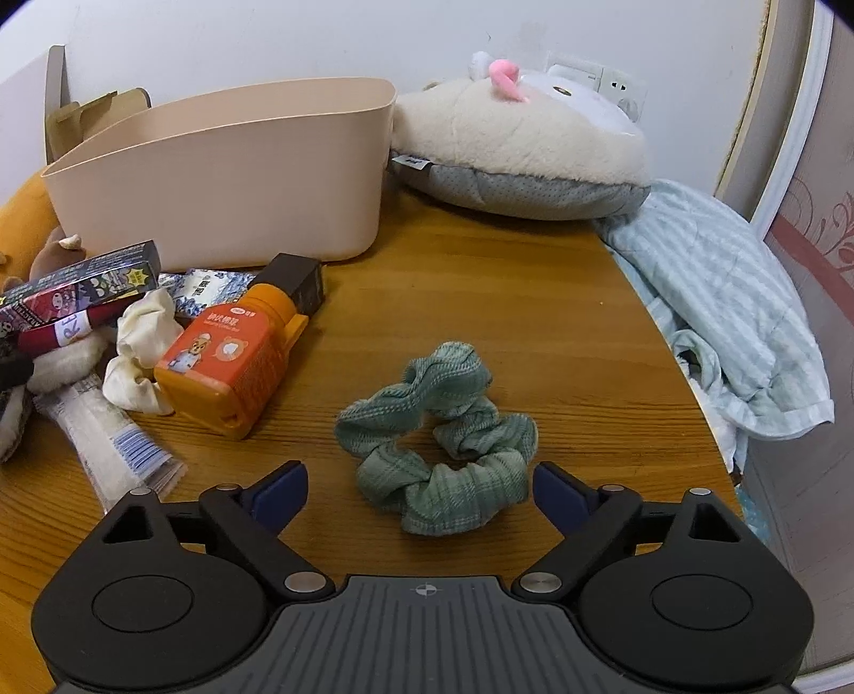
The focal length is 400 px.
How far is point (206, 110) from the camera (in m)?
0.31
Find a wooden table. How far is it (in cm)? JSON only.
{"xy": [534, 299], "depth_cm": 27.8}
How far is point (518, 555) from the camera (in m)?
0.16
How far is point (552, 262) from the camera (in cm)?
31.5
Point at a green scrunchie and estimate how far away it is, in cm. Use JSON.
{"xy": [438, 443], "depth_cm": 19.0}
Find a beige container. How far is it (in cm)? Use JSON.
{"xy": [224, 176], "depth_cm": 20.3}
